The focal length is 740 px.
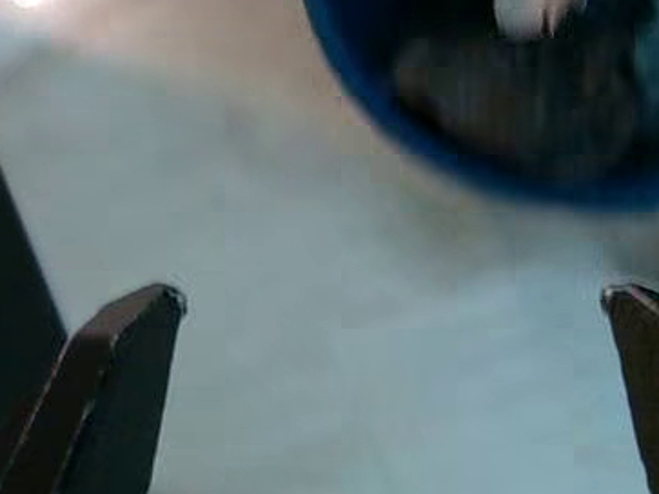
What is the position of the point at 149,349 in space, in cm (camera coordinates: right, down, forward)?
(-2.3, 1.3, 9.6)

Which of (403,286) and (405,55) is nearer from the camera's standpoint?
(405,55)

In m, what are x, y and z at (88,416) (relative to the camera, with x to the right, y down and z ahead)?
(-0.024, 0.017, 0.077)

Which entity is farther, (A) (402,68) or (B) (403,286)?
(B) (403,286)

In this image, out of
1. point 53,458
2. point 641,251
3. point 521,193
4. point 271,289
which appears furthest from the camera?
point 271,289

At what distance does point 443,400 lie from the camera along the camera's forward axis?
669mm

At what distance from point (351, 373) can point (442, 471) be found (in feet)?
0.387

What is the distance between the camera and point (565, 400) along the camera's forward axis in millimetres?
627

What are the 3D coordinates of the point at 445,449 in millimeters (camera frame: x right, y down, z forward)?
(104, 180, 674)

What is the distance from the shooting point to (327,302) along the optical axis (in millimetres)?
693

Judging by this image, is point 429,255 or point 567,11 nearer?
point 567,11

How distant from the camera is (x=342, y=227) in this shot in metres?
0.681

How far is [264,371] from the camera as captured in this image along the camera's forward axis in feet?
2.377

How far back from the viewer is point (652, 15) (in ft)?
1.344

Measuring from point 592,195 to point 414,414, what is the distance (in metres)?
0.368

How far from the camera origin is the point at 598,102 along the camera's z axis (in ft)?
1.177

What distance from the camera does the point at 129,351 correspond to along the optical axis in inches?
3.53

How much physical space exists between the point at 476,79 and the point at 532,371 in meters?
0.340

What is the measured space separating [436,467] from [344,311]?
162mm

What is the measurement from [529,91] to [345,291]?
0.352 metres

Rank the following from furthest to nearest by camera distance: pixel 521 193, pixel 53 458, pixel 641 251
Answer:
pixel 641 251
pixel 521 193
pixel 53 458

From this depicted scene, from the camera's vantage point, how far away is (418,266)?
2.166ft

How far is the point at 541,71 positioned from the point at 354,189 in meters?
0.319
